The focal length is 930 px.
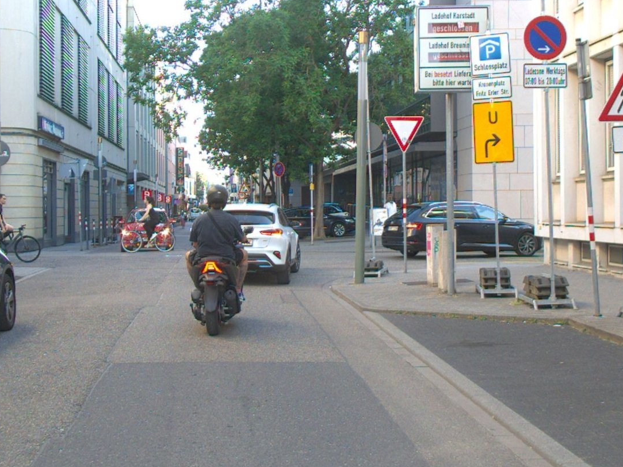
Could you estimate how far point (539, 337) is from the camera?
1057 centimetres

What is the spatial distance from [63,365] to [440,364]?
3.63 m

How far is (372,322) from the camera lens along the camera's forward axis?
12459 mm

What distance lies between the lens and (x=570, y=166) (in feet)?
61.7

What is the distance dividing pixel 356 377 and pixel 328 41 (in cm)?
3061

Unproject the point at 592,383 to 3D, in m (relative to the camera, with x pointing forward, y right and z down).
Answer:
(8.00, 2.37, 1.20)

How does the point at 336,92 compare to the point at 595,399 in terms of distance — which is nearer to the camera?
the point at 595,399

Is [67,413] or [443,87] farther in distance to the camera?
[443,87]

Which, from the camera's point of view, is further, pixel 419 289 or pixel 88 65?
pixel 88 65

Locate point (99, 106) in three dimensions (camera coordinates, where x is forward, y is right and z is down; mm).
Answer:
(53038, -12284, -6978)

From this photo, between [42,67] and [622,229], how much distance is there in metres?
26.0

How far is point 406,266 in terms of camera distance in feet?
73.3

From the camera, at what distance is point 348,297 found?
15526 mm

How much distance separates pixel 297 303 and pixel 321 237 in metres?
24.9

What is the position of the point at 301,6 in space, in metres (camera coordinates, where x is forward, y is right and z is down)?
(33.00, -0.37, -7.74)

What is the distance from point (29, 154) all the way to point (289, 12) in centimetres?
1073

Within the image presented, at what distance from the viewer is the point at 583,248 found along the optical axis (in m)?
18.8

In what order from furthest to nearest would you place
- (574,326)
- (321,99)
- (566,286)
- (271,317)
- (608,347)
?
(321,99) > (566,286) > (271,317) > (574,326) > (608,347)

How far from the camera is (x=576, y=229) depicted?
18232 mm

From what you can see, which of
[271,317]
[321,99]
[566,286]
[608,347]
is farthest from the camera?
[321,99]

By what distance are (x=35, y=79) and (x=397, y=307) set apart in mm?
24551

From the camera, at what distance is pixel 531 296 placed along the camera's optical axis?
12984 mm

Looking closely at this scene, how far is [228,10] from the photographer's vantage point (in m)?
39.4
